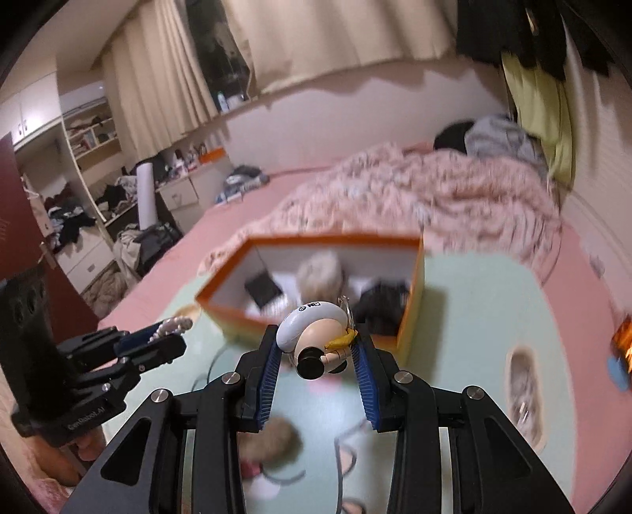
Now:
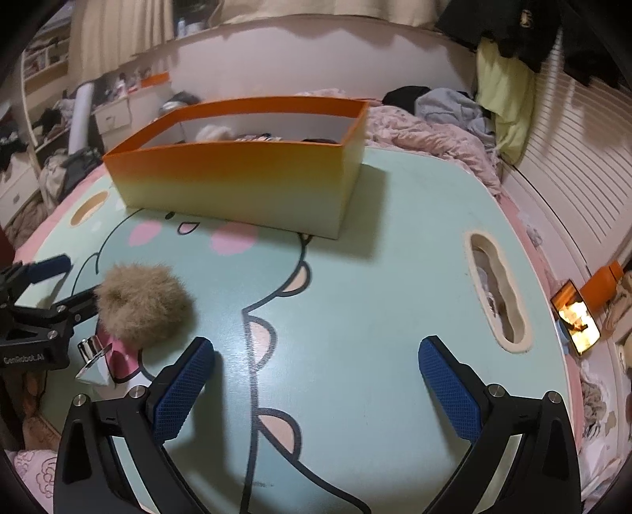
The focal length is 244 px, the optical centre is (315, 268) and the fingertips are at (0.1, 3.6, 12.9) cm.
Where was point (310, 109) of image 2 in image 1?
[374, 246]
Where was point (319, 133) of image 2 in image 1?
[386, 270]
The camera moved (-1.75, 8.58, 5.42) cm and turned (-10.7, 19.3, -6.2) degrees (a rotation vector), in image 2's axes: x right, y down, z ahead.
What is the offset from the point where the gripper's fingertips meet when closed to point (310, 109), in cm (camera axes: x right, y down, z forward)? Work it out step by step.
In image 1: (374, 246)
Lens distortion: too large to triangulate
Estimated depth ≈ 21.0 cm
Right of the camera ≈ -0.6 cm
Down from the camera ≈ -16.1 cm
Offset = (right, down, depth) - fingertips = (-0.6, -16.1, 21.0) - (0.1, 3.6, 12.9) = (-0.7, -19.7, 8.1) cm
Between the fingers? no
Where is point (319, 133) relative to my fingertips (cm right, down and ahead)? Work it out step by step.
In image 1: (386, 270)
Lens distortion: too large to triangulate
Estimated depth ≈ 22.5 cm
Right of the camera ≈ 0.4 cm
Down from the camera ≈ -14.0 cm
Offset = (right, down, depth) - fingertips = (0.4, -14.0, 22.5) - (0.1, 3.6, 12.9) = (0.3, -17.6, 9.6) cm
Between the fingers? no
